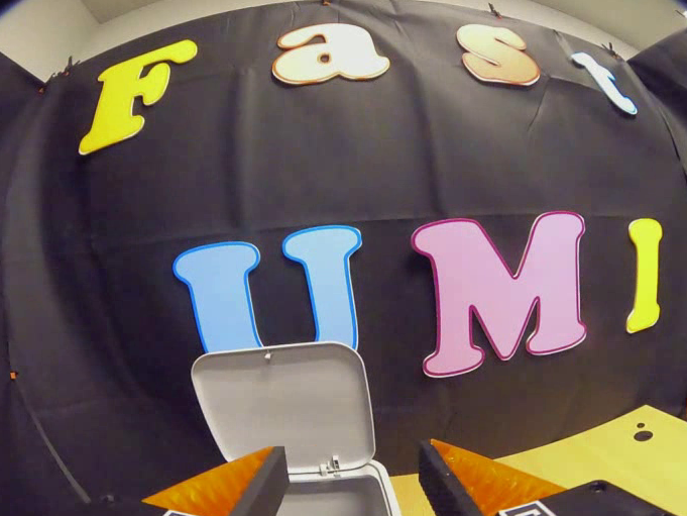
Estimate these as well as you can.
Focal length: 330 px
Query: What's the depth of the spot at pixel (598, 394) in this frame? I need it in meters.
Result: Approx. 0.522 m.
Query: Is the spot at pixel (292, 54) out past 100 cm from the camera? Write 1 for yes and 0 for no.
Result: 0
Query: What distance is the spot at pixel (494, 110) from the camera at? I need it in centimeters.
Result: Approx. 54.9 cm.
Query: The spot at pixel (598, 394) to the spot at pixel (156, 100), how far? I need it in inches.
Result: Approx. 50.4 in.
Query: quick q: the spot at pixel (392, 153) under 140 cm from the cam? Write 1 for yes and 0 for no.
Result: 1
